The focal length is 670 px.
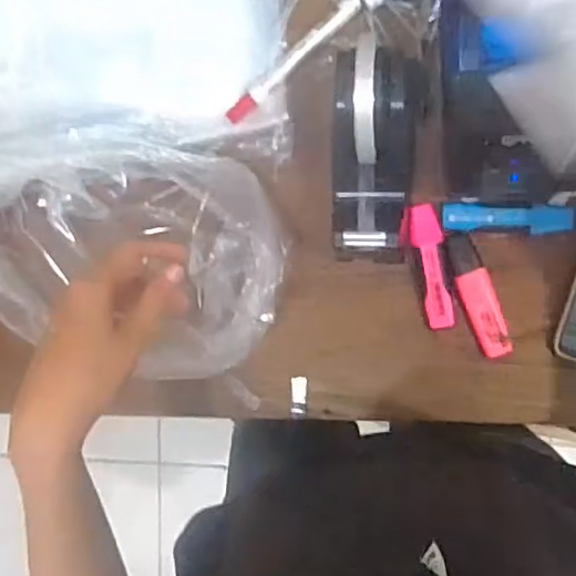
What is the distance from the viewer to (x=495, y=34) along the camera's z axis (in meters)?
0.432

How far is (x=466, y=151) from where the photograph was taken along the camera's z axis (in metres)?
0.534

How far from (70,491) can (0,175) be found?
29.8 centimetres

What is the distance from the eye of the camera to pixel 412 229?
1.837 feet

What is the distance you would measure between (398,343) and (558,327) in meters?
0.135

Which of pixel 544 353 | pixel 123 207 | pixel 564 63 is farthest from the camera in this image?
pixel 123 207

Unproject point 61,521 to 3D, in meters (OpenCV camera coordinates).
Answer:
(-0.127, 0.132, 0.381)

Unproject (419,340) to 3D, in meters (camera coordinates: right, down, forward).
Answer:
(0.116, 0.047, 0.586)

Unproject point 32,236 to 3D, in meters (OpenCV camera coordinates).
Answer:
(-0.221, -0.044, 0.599)

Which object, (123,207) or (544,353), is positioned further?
(123,207)

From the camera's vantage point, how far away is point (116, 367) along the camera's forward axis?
389 millimetres

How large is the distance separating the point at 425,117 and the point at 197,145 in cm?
19.4

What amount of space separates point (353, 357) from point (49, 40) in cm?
38.1

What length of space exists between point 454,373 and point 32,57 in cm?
45.7

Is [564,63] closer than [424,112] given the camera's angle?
Yes

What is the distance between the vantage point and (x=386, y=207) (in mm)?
499

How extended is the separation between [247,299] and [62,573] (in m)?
0.247

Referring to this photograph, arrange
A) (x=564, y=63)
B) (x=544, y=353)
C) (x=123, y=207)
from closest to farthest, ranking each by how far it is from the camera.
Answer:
(x=564, y=63), (x=544, y=353), (x=123, y=207)

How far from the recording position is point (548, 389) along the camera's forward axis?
0.554m

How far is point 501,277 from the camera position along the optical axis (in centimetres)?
56.4

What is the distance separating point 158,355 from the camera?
0.546 metres

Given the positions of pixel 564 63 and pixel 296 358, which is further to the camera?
pixel 296 358

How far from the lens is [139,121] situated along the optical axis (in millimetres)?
595
